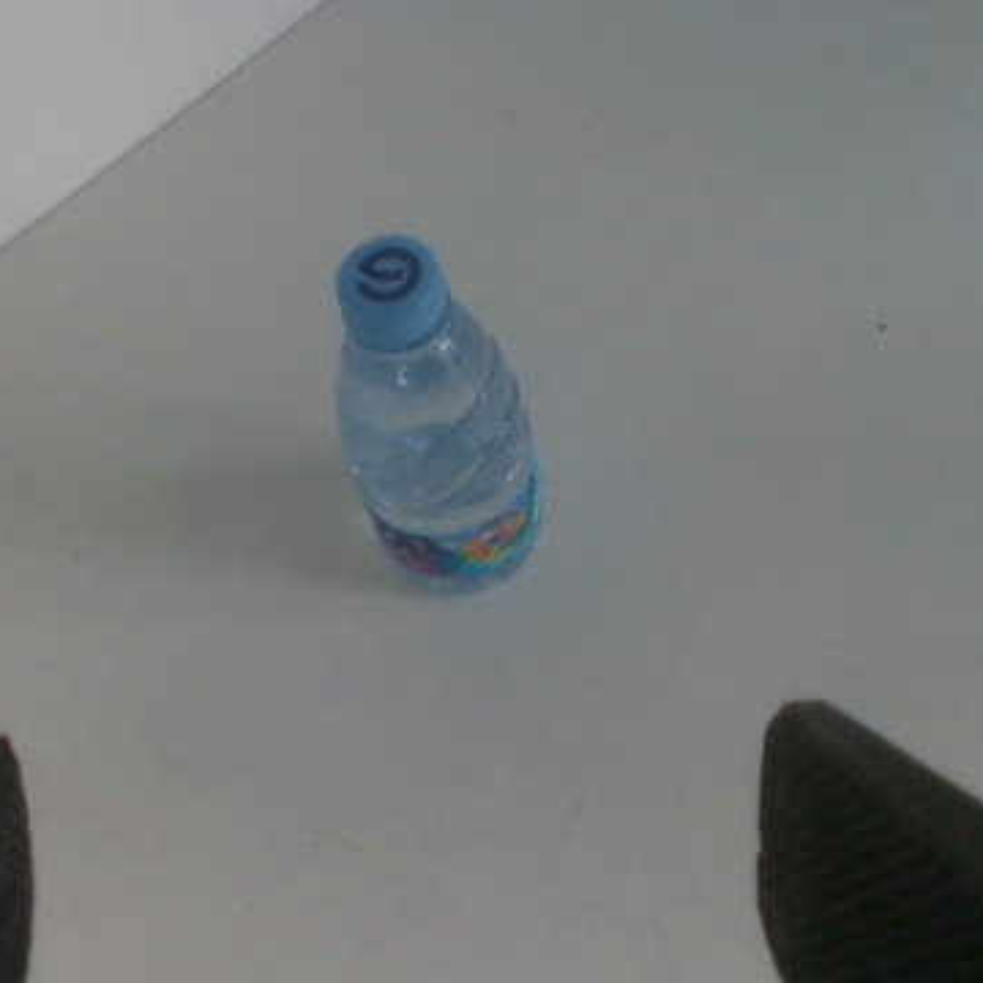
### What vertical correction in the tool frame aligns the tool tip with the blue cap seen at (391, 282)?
0.1 inches up

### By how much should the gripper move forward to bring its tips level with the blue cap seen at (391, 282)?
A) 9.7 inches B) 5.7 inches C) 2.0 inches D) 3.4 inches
A

